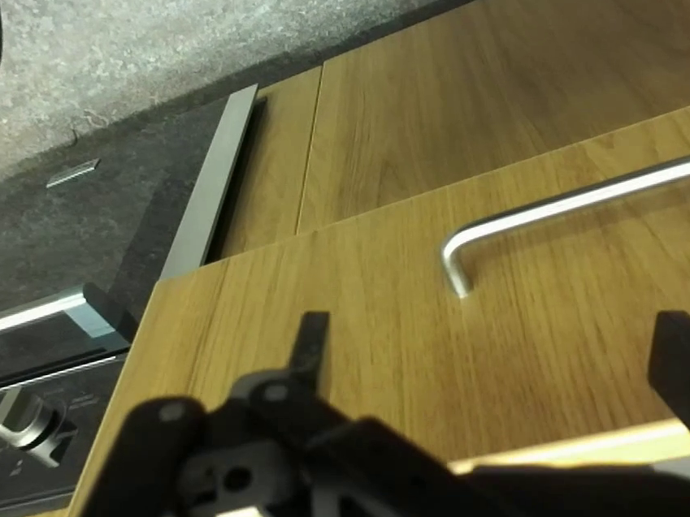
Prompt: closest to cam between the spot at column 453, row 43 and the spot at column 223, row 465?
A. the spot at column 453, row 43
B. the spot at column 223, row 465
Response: B.

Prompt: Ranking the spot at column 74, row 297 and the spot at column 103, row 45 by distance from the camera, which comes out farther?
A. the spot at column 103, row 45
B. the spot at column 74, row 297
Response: A.

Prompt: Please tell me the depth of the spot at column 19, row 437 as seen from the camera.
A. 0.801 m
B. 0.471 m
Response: B.

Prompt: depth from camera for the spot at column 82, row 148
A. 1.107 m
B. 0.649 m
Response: A.

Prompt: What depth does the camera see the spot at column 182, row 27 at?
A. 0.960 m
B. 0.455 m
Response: A.

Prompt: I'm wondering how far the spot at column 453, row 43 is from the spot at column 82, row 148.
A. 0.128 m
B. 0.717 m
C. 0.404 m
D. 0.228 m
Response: B.

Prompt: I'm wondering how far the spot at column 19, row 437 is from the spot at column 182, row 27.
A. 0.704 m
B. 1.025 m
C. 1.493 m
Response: A.

